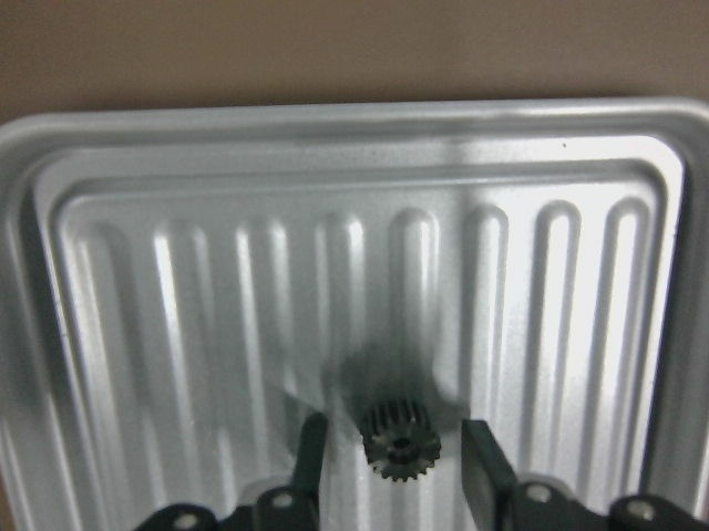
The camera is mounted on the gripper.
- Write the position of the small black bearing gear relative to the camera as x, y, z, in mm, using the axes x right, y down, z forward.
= (13, 50, 146)
